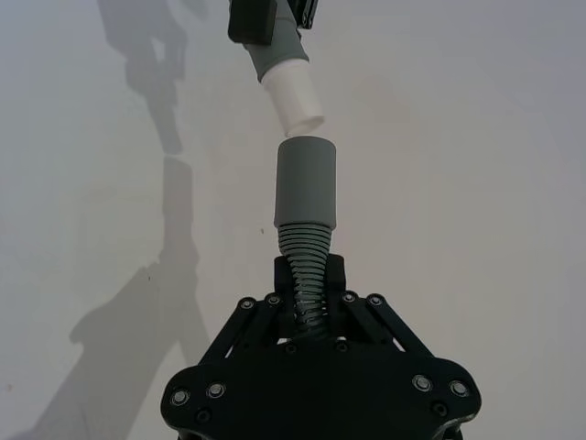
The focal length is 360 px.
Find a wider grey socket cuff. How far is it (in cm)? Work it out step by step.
Location: (307, 183)
Edges: (305, 137), (305, 222)
Apparent size = 222 − 137 = 85 px
Real size ≈ 4.0 cm
Depth = focal length × real size ÷ apparent size = 360 × 4.0 ÷ 85 = 16.9 cm
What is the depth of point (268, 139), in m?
0.39
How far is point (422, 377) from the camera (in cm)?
11.5
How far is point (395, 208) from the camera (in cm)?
47.8
